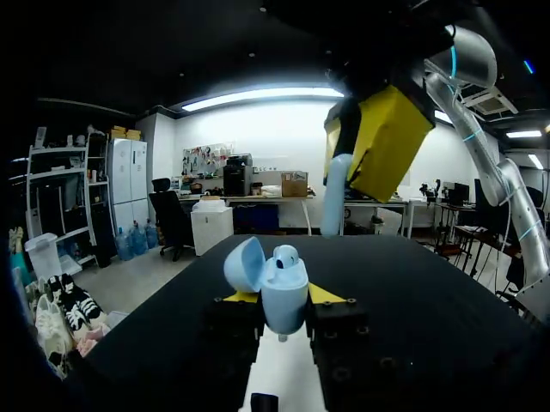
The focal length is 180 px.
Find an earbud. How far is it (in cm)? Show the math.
Location: (285, 253)
Edges: (273, 256), (298, 256)
Size in pixels = 298 - 273 = 25 px
True size ≈ 1.5 cm
Distance from the camera = focal length * true size / size in pixels = 180 * 1.5 / 25 = 10.8 cm
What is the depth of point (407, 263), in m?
0.39
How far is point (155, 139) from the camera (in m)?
2.55
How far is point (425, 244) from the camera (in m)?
2.45
